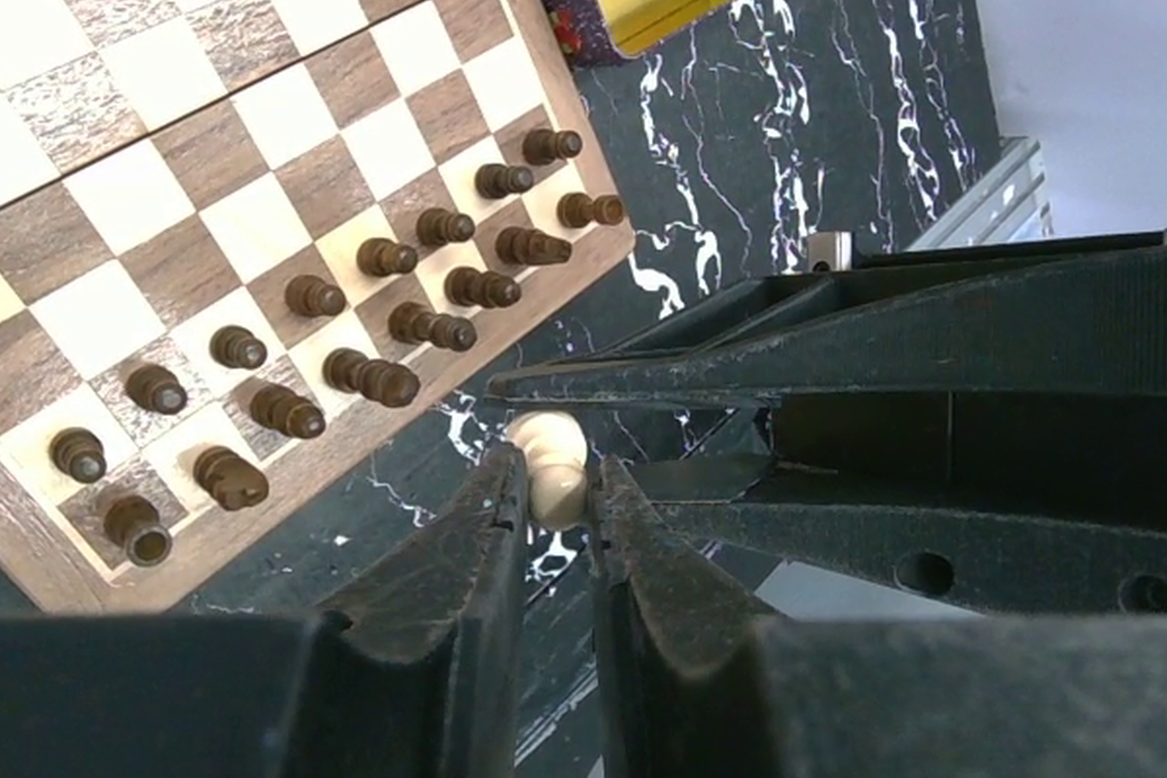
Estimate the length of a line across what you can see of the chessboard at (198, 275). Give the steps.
Real size: about 15.4 cm
Opposite edges: (154, 115), (270, 530)
Size in the image = sqrt((270 - 154)^2 + (530 - 115)^2) = 431 px
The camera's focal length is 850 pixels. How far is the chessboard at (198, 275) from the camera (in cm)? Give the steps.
Depth = focal length * real size / size in the image = 850 * 15.4 / 431 = 30.4 cm
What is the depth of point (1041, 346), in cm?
13.6
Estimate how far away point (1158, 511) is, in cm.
13.8
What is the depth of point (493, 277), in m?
0.33
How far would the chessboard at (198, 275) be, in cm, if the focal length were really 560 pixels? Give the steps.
Depth = focal length * real size / size in the image = 560 * 15.4 / 431 = 20.0 cm
